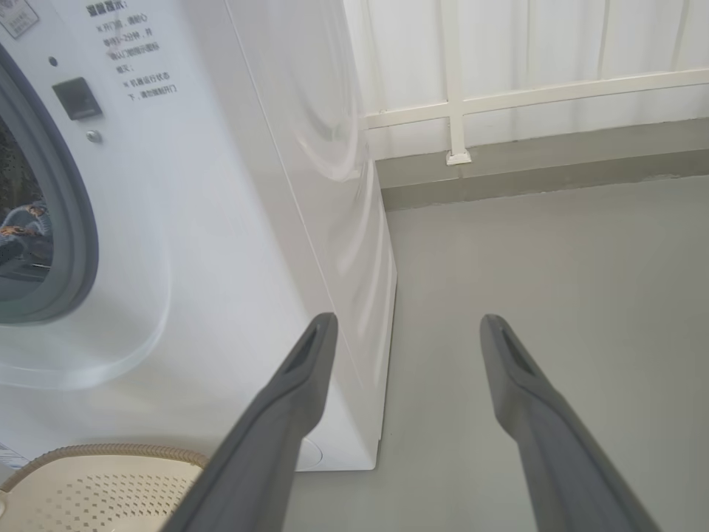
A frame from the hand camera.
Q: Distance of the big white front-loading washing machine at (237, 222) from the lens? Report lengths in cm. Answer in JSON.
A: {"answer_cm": 25}
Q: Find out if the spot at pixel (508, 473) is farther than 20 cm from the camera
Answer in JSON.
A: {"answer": true}
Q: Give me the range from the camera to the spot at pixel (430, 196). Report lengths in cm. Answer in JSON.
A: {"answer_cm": 103}
